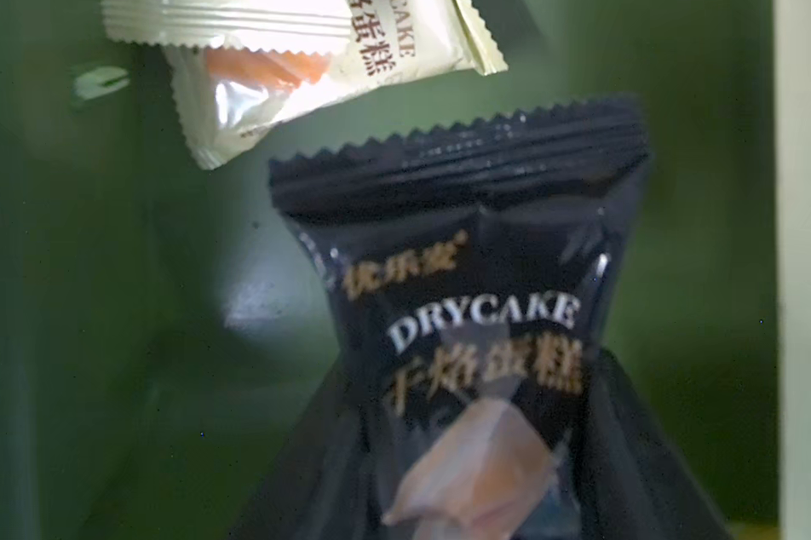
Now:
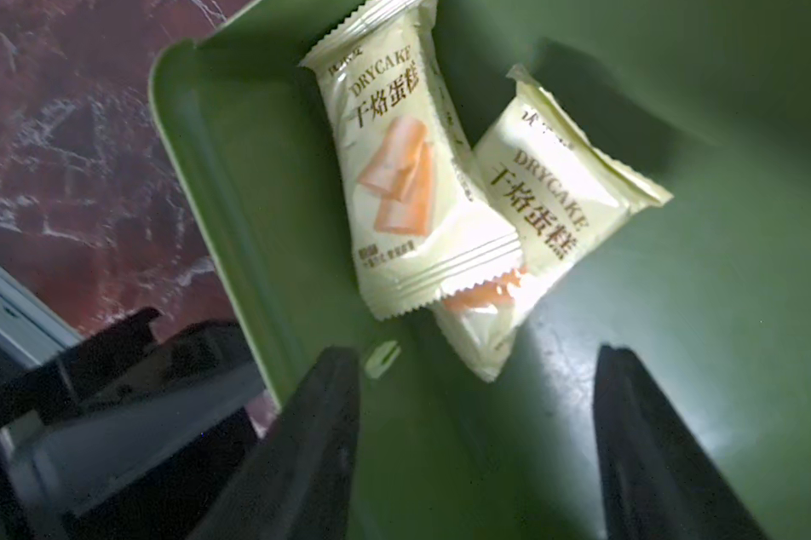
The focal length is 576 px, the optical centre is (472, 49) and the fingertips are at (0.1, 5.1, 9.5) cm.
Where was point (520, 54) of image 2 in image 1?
out of view
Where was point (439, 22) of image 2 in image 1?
out of view
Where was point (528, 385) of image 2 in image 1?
[252, 188]
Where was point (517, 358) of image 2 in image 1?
[256, 155]
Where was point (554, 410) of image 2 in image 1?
[265, 222]
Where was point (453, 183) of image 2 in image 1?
out of view
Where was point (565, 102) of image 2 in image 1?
out of view
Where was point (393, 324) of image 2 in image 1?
[126, 50]
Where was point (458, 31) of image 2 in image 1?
out of view
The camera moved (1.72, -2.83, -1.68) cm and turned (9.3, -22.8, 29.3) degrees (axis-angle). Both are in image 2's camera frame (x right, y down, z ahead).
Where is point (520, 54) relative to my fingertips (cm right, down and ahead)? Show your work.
Same point in image 1: out of view, so can't triangulate
Depth by eye ≈ 17.9 cm
Right of the camera = (x - centre x) * depth / focal length = (520 - 472) * 17.9 / 576 = 1.5 cm
Down from the camera = (y - centre y) * depth / focal length = (54 - 49) * 17.9 / 576 = 0.2 cm
Offset = (right, down, depth) - fingertips = (1.5, 0.2, 17.9) - (0.1, 5.1, 9.5) = (1.4, -4.9, 8.4) cm
Between the fingers? no
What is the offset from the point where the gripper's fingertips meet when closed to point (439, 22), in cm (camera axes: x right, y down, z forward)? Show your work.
Same point in image 1: out of view, so can't triangulate
Depth by eye ≈ 18.7 cm
Right of the camera = (x - centre x) * depth / focal length = (439 - 472) * 18.7 / 576 = -1.1 cm
Down from the camera = (y - centre y) * depth / focal length = (22 - 49) * 18.7 / 576 = -0.9 cm
Offset = (right, down, depth) - fingertips = (-1.1, -0.9, 18.7) - (0.1, 5.1, 9.5) = (-1.2, -6.0, 9.2) cm
Between the fingers? no
